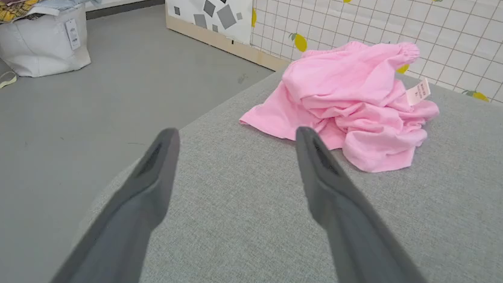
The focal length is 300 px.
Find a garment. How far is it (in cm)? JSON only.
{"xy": [338, 95], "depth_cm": 29.6}
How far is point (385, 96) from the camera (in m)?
0.29
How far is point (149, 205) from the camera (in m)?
0.08
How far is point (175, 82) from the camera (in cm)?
117.6
